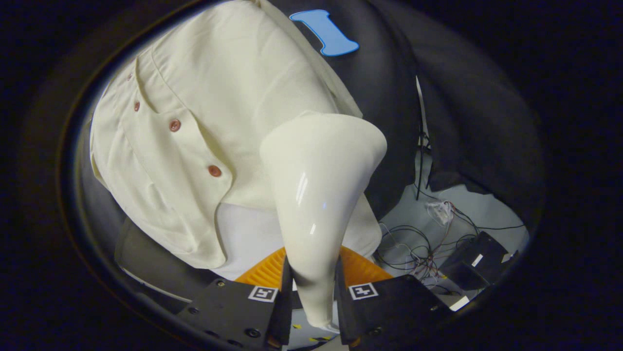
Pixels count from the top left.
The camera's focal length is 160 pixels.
In terms of depth, which comes first from the camera: the glossy cream steamer @ (316,194) or the spot at (430,134)?
=> glossy cream steamer @ (316,194)
Is the spot at (422,237) nearer to the point the photo was taken from than the white underlayer @ (248,239)?
=> No
the depth at the square black-and-white marker @ (363,291)? Report lengths in cm. Leave out the unit.
=> 5.9
whether the spot at (332,269) is farther from the viewer than the spot at (276,282)
=> Yes
how far away is the spot at (432,200) from the camera in this shot
Report lengths in cm. Leave out the unit.
=> 85.5
If you measured straight from the square black-and-white marker @ (363,291) to the spot at (432,200) with a ruler, what would you get? Report lengths in cm. Leave out the unit.
=> 110.9
Tell me how far into the scene the spot at (439,250) sits, measured from the camera. Report lengths in cm. Leave out the unit.
=> 64.0
